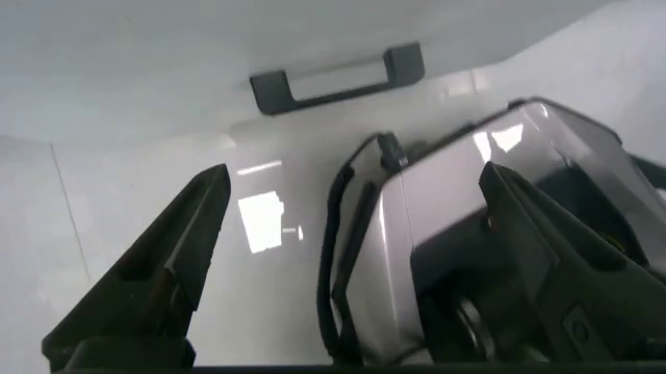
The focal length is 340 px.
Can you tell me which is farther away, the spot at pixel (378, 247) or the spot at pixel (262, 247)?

spot at pixel (262, 247)

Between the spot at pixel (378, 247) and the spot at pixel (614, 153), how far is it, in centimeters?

34.2

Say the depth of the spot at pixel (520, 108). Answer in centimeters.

42.1

